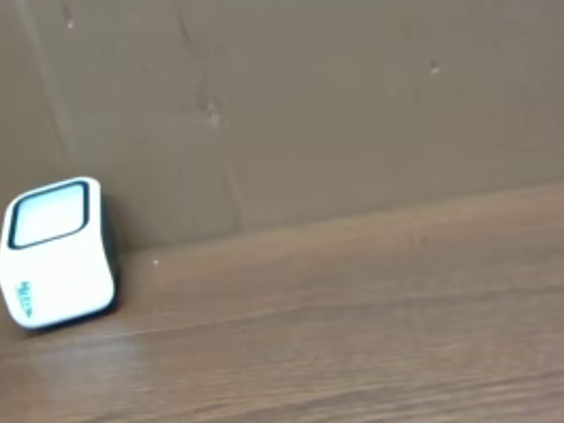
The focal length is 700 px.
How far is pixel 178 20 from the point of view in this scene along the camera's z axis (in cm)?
59.0

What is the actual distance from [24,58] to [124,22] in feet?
0.344

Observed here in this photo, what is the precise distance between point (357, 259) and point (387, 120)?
0.419ft

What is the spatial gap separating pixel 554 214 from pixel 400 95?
0.510 ft

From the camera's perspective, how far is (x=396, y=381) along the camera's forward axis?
40.4 centimetres

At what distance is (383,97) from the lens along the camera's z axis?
1.948 feet

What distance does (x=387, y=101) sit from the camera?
23.42 inches

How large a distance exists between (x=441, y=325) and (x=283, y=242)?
0.669ft

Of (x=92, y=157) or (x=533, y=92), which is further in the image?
(x=92, y=157)

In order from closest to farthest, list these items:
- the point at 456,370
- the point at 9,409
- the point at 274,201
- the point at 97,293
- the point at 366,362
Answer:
the point at 456,370 → the point at 366,362 → the point at 9,409 → the point at 97,293 → the point at 274,201

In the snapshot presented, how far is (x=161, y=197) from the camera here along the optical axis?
2.173ft

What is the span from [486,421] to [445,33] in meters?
0.326

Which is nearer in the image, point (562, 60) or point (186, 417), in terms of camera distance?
point (186, 417)

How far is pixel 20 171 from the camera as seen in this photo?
673 millimetres

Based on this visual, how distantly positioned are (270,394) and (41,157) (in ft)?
1.214

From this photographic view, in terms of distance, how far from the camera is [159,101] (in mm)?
622

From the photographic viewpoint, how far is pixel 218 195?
653 millimetres

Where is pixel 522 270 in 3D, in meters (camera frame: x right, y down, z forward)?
(0.164, 0.041, 0.485)

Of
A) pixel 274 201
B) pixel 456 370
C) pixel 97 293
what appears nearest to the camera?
pixel 456 370

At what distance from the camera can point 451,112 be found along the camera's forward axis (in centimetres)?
59.1

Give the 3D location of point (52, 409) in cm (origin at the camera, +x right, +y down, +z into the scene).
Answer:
(-15.7, 13.5, 45.7)

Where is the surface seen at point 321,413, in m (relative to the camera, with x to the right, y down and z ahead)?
(0.022, 0.116, 0.392)

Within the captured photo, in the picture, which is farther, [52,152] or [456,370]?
[52,152]
